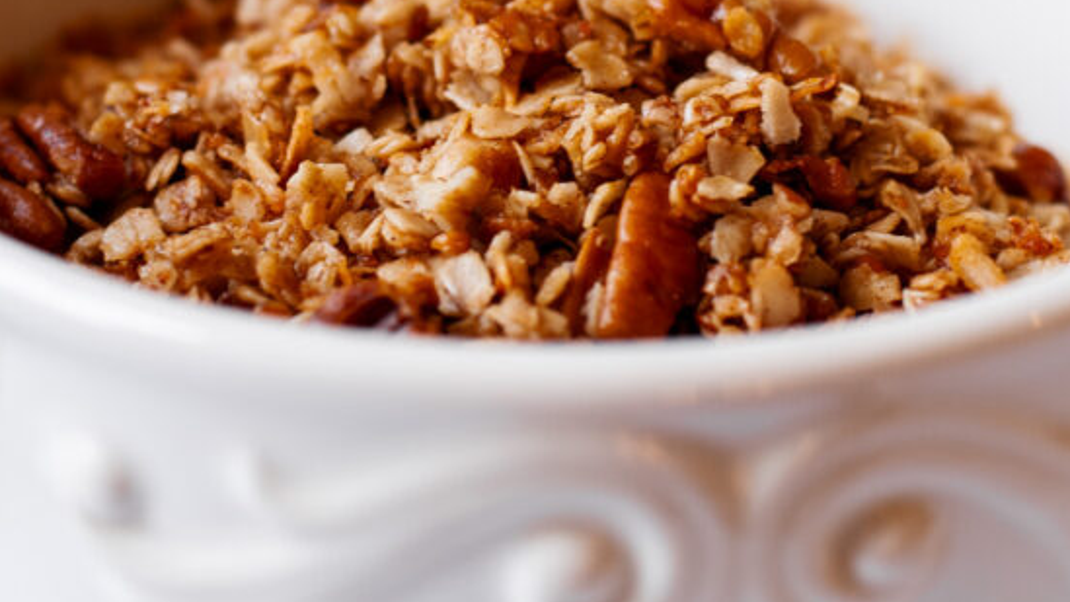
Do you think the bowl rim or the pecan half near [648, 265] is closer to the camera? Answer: bowl rim
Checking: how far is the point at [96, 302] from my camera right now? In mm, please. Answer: 253
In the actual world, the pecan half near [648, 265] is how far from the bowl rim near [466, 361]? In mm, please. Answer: 45
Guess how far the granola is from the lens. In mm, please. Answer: 306
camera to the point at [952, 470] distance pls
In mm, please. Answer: 253
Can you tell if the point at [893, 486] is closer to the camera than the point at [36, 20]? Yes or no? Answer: yes
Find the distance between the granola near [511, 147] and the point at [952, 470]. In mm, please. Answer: 68
